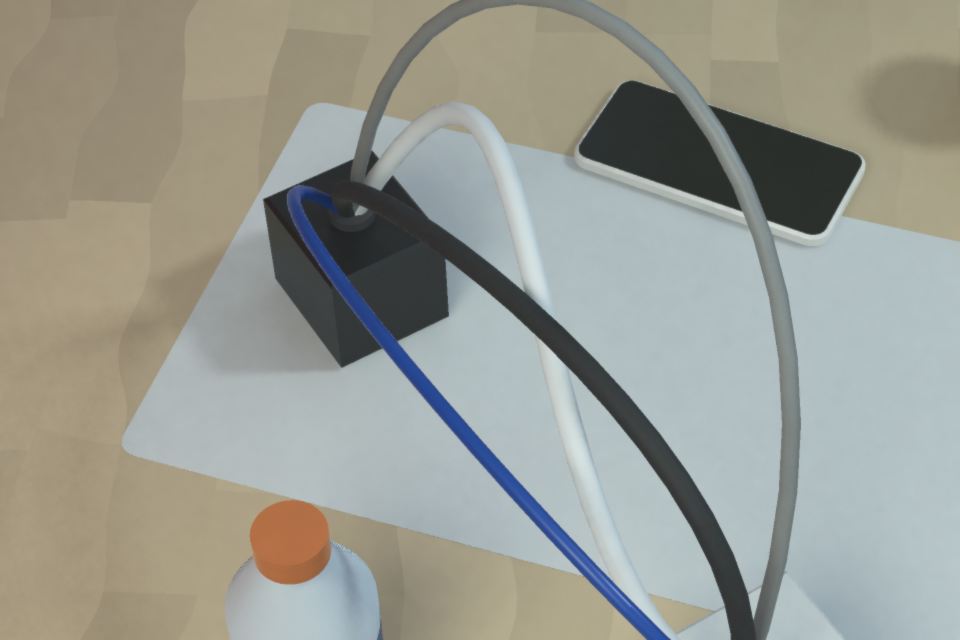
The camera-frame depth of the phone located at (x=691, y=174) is 1102 millimetres.
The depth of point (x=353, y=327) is 1013 millimetres.
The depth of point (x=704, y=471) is 985 millimetres.
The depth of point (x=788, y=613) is 856 millimetres.
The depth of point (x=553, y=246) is 1082 millimetres.
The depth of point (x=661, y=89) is 1146 millimetres.
